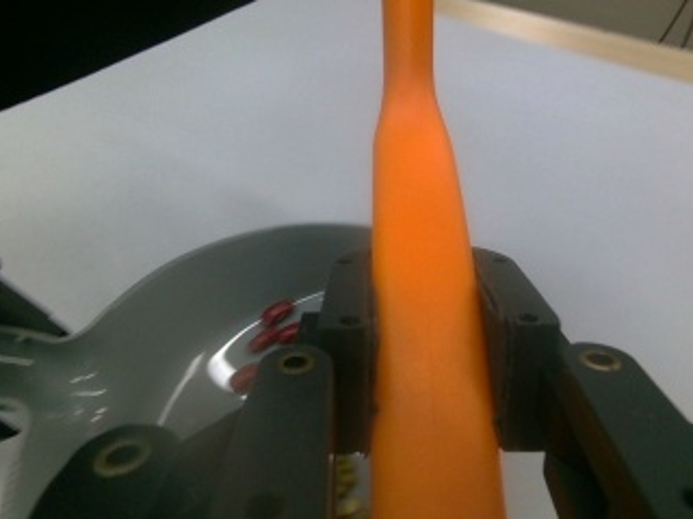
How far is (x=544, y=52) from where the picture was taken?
1.168ft

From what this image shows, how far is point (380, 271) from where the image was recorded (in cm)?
9.9

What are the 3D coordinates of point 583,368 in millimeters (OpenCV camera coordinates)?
(34, 16, 66)

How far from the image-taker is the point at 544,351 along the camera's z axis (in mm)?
74

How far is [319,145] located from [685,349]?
0.734 ft

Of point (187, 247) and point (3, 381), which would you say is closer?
point (3, 381)

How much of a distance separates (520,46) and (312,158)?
207 millimetres

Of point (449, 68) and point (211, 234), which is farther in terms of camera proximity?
point (449, 68)

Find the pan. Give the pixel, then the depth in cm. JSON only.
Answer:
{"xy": [187, 293], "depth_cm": 19.9}

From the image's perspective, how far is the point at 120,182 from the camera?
11.58 inches

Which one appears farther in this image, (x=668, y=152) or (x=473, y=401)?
(x=668, y=152)

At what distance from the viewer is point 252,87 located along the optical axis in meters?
0.36

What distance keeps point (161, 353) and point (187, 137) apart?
17.5 centimetres

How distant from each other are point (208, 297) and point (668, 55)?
0.42 meters

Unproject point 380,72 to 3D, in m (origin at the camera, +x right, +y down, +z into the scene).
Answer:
(0.026, -0.143, 0.358)

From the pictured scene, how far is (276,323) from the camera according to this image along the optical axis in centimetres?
21.1

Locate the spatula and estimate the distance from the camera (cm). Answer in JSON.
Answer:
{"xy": [421, 217], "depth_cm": 10.9}

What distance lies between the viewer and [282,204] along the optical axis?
0.27 m

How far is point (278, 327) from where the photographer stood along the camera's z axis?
21.0cm
